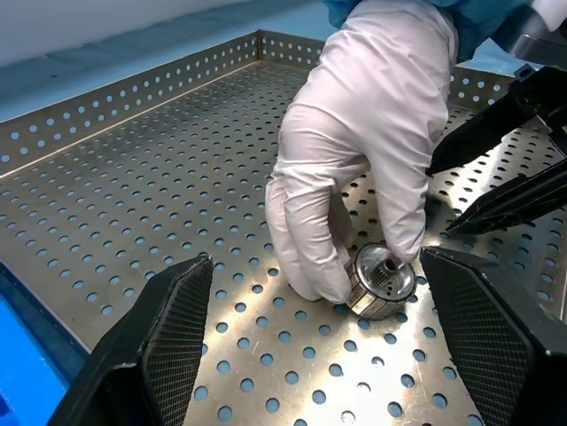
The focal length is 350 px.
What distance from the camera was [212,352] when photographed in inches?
6.96

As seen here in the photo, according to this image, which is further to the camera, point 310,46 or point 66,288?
point 310,46

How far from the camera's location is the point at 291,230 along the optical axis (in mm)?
175

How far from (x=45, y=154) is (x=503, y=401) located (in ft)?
1.265

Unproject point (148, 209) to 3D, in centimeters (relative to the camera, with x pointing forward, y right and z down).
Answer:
(26.8, -10.4, -0.6)

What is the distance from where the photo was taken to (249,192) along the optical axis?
0.919 feet

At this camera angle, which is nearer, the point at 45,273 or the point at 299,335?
the point at 299,335

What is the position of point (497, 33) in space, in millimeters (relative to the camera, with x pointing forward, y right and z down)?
(174, 108, -94)

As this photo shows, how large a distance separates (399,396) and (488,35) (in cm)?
18.0

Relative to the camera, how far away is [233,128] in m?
0.360

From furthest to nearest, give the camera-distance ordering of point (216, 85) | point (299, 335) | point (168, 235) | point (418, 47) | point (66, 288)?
point (216, 85) > point (168, 235) > point (66, 288) > point (299, 335) > point (418, 47)

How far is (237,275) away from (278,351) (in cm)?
5.8

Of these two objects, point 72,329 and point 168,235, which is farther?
point 168,235

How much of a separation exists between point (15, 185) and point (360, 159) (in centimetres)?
29.2

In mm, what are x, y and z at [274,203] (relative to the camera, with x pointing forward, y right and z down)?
(184, -5, -7)

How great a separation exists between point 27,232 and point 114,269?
0.085 meters

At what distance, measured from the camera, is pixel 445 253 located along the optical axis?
94mm

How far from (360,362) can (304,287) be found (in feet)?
0.157

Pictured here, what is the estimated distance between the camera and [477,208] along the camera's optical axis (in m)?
0.204

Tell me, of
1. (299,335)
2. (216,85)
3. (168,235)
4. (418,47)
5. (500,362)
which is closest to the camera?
(500,362)

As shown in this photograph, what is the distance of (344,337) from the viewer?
0.596ft

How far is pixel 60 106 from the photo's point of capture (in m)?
0.322

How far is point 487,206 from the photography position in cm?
19.8
